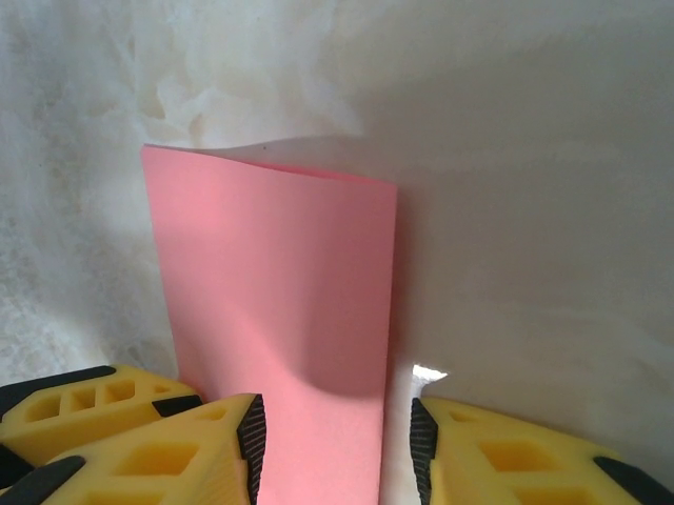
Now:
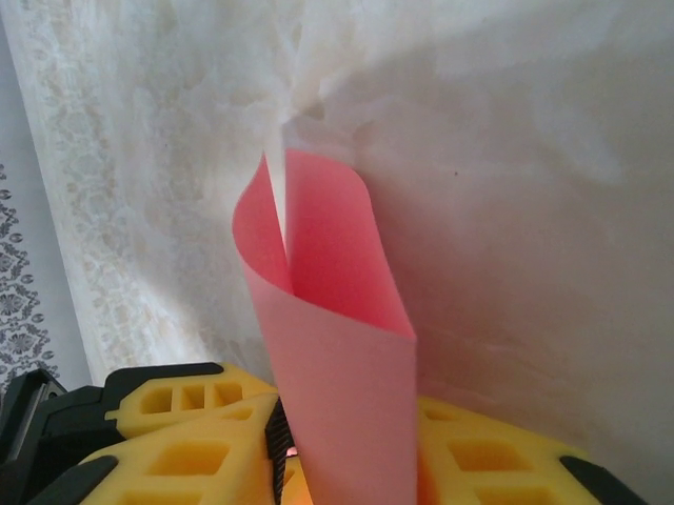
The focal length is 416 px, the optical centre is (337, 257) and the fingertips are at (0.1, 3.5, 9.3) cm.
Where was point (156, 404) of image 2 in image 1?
[43, 411]
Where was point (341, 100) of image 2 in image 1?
[175, 99]
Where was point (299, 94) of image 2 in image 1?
[142, 98]
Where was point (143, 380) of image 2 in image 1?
[30, 392]
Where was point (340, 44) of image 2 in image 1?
[165, 49]
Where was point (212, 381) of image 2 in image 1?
[103, 382]
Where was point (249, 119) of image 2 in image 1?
[106, 127]
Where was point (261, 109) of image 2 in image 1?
[115, 117]
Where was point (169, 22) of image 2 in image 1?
[22, 42]
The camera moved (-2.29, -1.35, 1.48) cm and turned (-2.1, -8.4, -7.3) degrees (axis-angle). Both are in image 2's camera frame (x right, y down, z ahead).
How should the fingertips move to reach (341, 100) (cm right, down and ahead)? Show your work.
In image 1: (175, 99)
Lens distortion: small
Without the rotation = (175, 99) rotated by (2.1, 8.4, 7.3) degrees = (261, 73)
Shift in x = 261 - 341 = -80 px
Pixels from centre = 261 - 337 = -76 px
Depth = (focal length * move right - pixels from centre * move ahead) / shift = (416 * (-2.29) - (-76) * 1.48) / (-80) = (-952.64 - (-112.48)) / (-80) = -840.16 / (-80) = 10.5 cm
Right of the camera = (x - centre x) * depth / focal length = (341 - 337) * 10.5 / 416 = 0.1 cm
Down from the camera = (y - centre y) * depth / focal length = (100 - 257) * 10.5 / 416 = -4.0 cm
Offset = (right, down, depth) - fingertips = (0.1, -4.0, 10.5) - (0.1, 3.5, 9.3) = (0.0, -7.5, 1.2) cm
If I closed now, would that point be between the fingertips? no
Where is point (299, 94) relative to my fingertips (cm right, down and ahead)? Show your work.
In image 1: (142, 98)
Lens distortion: small
Without the rotation = (142, 98) rotated by (2.1, 8.4, 7.3) degrees = (231, 70)
Shift in x = 231 - 299 = -68 px
Pixels from centre = 231 - 337 = -106 px
Depth = (focal length * move right - pixels from centre * move ahead) / shift = (416 * (-2.29) - (-106) * 1.48) / (-68) = (-952.64 - (-156.88)) / (-68) = -795.76 / (-68) = 11.7 cm
Right of the camera = (x - centre x) * depth / focal length = (299 - 337) * 11.7 / 416 = -1.1 cm
Down from the camera = (y - centre y) * depth / focal length = (94 - 257) * 11.7 / 416 = -4.6 cm
Offset = (right, down, depth) - fingertips = (-1.1, -4.6, 11.7) - (0.1, 3.5, 9.3) = (-1.2, -8.1, 2.4) cm
If I closed now, would that point be between the fingertips? no
